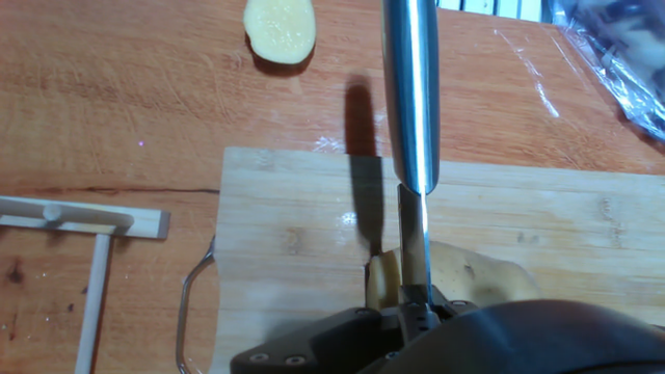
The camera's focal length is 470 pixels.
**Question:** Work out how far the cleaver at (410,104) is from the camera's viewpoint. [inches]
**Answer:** 7.4 in from the camera.

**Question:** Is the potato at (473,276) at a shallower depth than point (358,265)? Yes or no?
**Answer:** yes

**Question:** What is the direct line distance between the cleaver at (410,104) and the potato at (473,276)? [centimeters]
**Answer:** Estimated: 13.1 cm.

